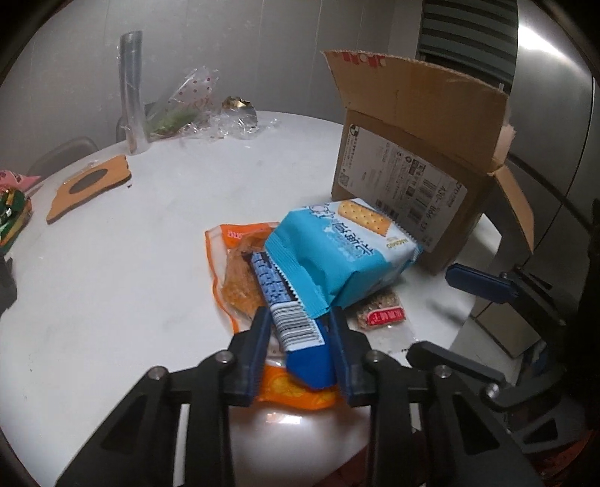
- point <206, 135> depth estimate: 17.3 inches.
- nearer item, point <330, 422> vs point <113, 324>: Point <330, 422>.
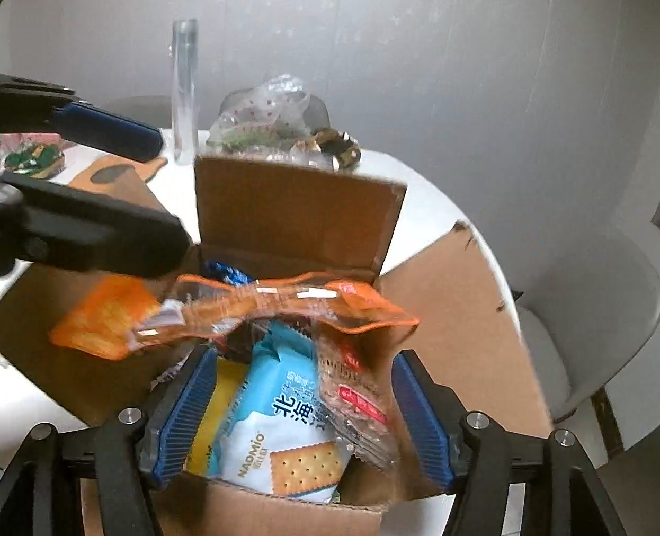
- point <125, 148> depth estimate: 4.9 inches.
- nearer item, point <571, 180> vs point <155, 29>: Point <155, 29>.
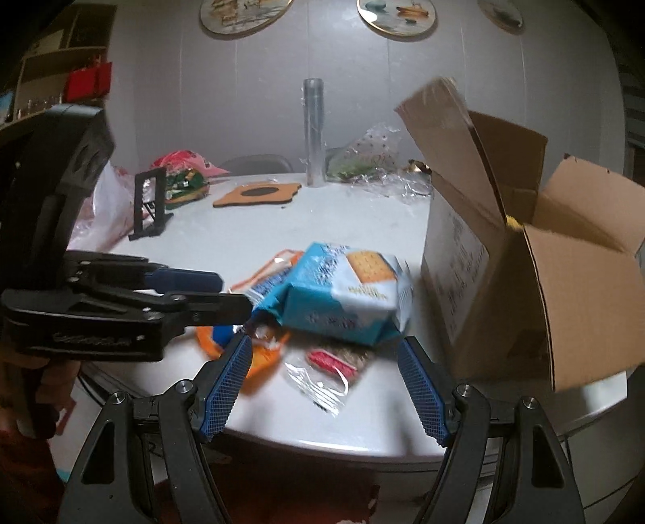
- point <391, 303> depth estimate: 5.7 inches.
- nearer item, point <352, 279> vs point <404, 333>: Point <352, 279>.
